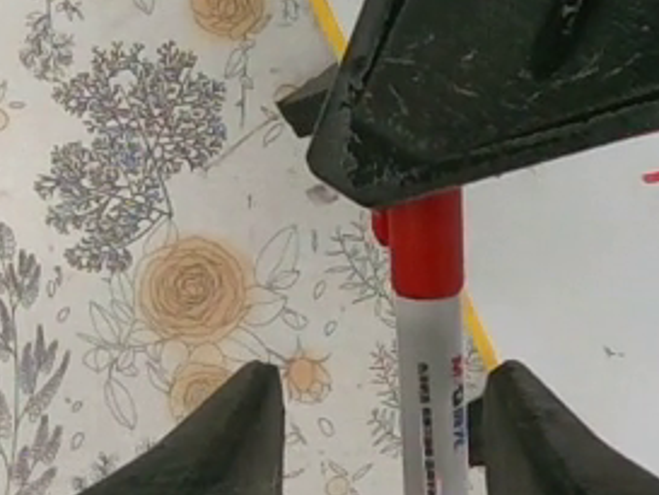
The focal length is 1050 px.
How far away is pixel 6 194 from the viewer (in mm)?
368

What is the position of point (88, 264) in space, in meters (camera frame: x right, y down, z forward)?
(-0.086, 0.006, 0.378)

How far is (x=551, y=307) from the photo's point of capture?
14.25 inches

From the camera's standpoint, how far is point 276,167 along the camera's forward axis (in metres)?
0.39

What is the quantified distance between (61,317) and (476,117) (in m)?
0.28

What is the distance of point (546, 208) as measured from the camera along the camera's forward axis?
1.132 feet

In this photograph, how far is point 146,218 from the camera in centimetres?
38.0

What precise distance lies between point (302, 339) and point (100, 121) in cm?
10.9

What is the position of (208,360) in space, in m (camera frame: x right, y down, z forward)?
(-0.045, 0.042, 0.393)

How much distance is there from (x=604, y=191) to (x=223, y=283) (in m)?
0.14

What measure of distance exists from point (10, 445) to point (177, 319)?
7.4cm

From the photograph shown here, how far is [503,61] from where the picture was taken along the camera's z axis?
12.4 cm

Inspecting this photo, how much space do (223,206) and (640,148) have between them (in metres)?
0.15

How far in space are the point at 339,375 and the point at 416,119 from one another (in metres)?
0.28

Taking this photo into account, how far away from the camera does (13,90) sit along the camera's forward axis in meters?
0.36

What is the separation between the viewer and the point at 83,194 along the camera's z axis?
1.226 feet

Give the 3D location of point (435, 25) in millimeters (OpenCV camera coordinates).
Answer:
(13, -27, 127)

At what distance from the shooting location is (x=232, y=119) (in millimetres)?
380
